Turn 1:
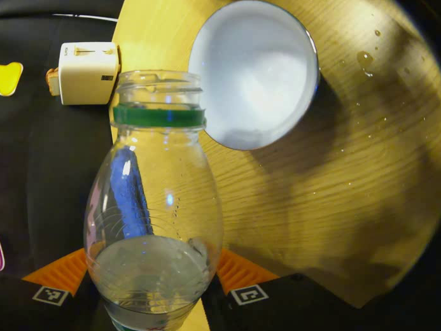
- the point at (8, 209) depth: 0.236 m.
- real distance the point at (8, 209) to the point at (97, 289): 0.399 m.
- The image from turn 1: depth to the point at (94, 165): 0.436 m.
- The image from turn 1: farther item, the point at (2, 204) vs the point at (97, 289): The point at (2, 204).
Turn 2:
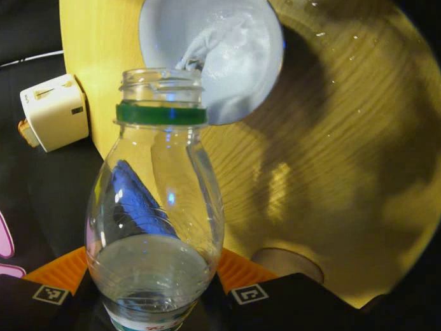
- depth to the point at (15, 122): 0.356 m.
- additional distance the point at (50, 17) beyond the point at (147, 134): 0.294 m.
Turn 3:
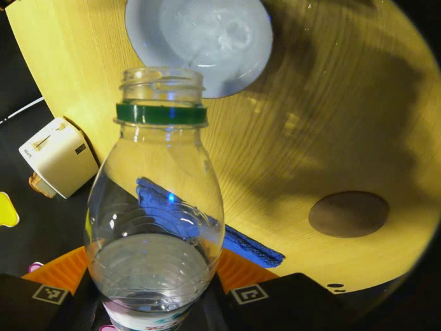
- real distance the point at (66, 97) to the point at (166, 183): 0.405 m.
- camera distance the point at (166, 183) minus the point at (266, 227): -0.219 m.
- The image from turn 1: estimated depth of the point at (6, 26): 0.207 m.
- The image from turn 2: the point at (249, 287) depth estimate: 0.079 m.
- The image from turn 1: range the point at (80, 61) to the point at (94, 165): 0.295 m.
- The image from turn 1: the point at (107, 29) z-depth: 0.510 m.
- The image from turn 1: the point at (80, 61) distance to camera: 0.314 m.
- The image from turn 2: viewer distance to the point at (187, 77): 0.069 m.
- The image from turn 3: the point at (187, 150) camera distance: 0.079 m.
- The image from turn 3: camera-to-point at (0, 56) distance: 0.299 m.
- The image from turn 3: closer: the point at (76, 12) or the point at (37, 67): The point at (76, 12).
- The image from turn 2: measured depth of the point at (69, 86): 0.340 m.
